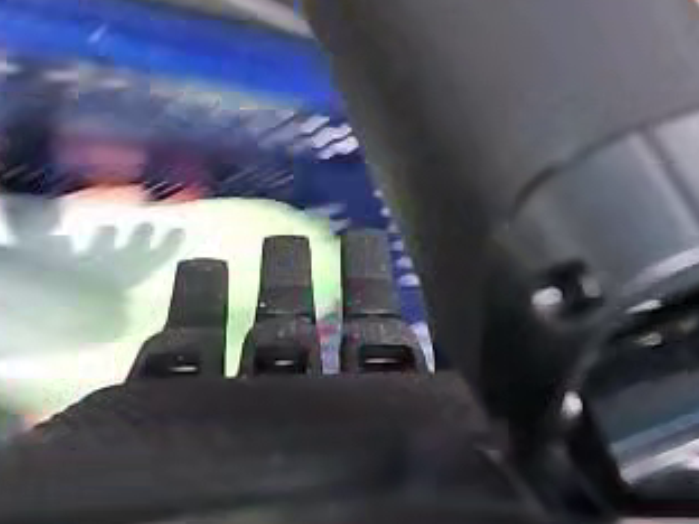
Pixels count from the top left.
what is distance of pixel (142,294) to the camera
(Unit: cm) 41.8 cm
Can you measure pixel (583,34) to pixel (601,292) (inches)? 0.8 in
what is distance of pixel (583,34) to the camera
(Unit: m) 0.053 m
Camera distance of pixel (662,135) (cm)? 4.9 cm
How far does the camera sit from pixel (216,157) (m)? 0.450 m
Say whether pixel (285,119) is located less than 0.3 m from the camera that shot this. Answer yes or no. no
